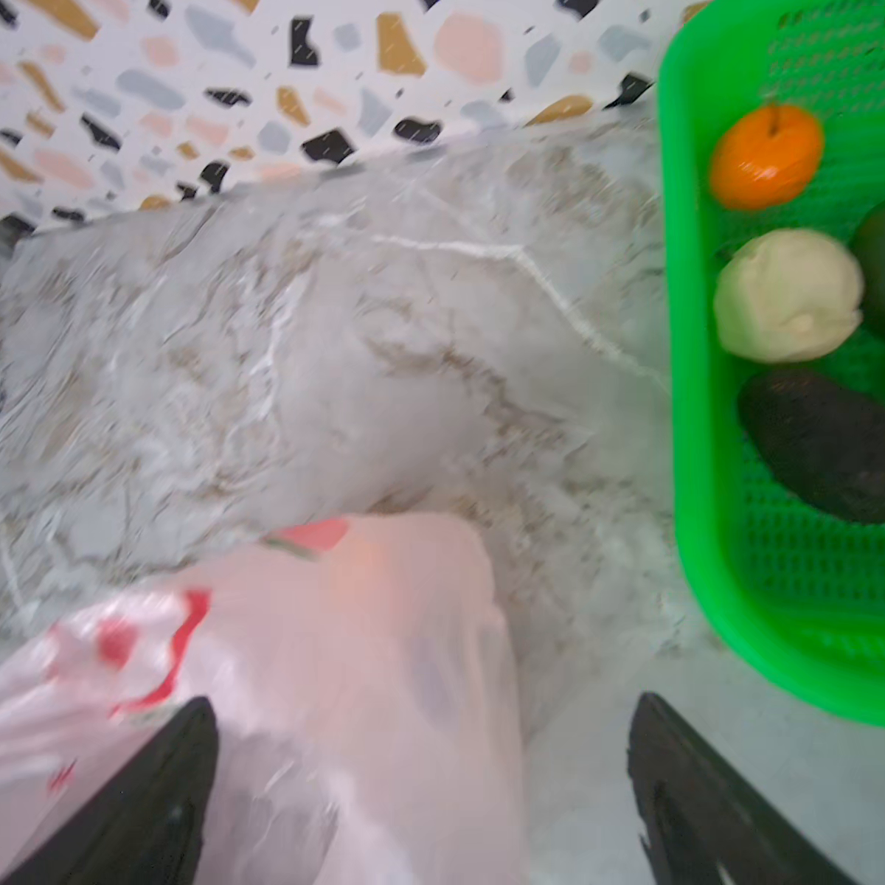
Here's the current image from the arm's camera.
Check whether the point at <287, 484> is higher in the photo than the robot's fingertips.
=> yes
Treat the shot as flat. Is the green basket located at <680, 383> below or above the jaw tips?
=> above
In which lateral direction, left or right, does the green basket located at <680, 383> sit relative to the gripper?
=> right
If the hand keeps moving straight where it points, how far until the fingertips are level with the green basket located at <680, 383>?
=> about 157 mm
